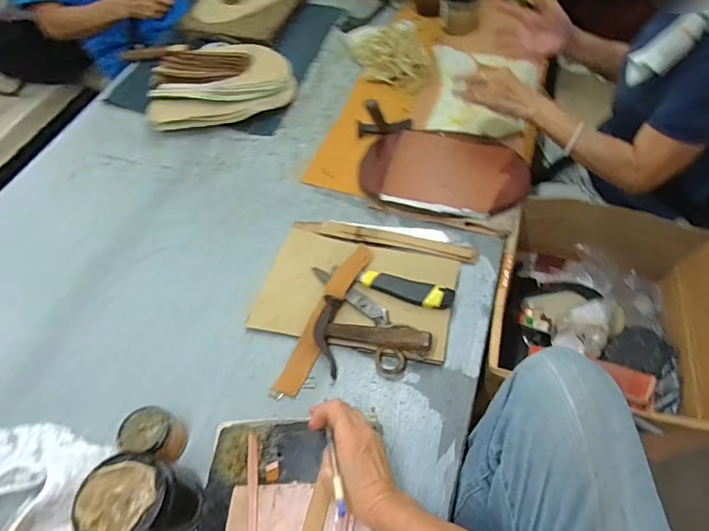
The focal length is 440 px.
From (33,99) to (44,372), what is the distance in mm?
1148

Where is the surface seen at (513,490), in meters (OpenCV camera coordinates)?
(0.155, 0.219, 0.419)

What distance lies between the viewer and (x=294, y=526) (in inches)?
19.75

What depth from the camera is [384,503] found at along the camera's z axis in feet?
1.457

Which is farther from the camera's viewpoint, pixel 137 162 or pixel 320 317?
pixel 137 162

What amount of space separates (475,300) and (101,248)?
0.636m

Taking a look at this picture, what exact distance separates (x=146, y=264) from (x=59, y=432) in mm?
276

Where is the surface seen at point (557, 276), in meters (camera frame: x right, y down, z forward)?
(0.427, 0.022, 0.894)

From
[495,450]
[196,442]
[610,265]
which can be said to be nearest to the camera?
[495,450]

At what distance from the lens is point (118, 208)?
84.6 centimetres

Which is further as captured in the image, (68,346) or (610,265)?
(610,265)

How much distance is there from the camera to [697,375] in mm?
658

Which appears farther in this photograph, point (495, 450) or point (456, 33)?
point (456, 33)

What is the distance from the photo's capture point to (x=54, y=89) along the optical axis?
1450mm

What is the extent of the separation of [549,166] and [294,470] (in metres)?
0.904

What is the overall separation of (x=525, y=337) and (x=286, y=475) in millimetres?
528

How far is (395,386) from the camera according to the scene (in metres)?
0.616

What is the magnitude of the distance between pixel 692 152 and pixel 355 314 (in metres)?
0.544

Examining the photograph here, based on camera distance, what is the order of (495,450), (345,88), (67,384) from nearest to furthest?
(495,450) < (67,384) < (345,88)

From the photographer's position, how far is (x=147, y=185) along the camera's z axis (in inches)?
34.34

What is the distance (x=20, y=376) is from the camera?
68.0 centimetres

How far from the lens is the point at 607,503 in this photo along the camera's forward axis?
35.7cm

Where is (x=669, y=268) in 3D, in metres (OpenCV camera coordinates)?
(0.588, 0.006, 0.777)
